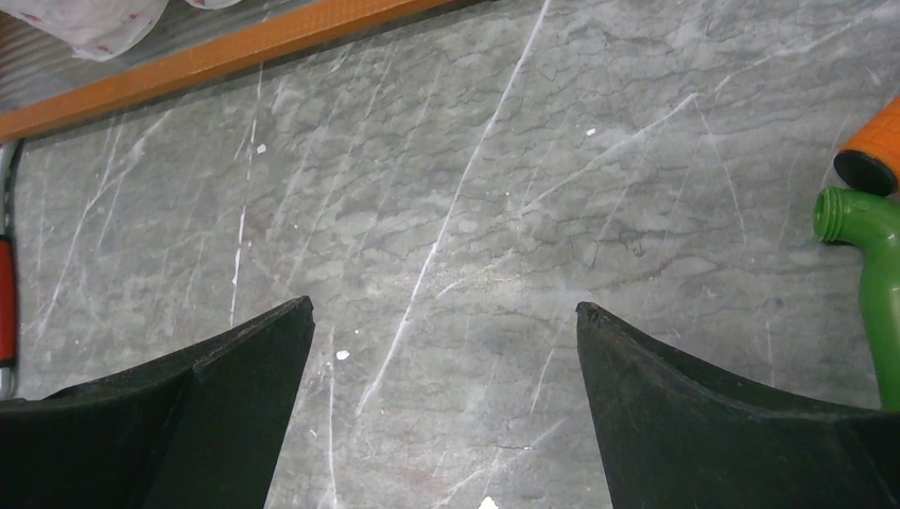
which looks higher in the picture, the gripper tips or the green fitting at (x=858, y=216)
The green fitting at (x=858, y=216) is higher in the picture.
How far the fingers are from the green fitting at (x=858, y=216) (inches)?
About 6 in from the green fitting at (x=858, y=216).
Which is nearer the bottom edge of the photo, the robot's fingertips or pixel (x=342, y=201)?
The robot's fingertips are closer to the bottom edge than pixel (x=342, y=201).
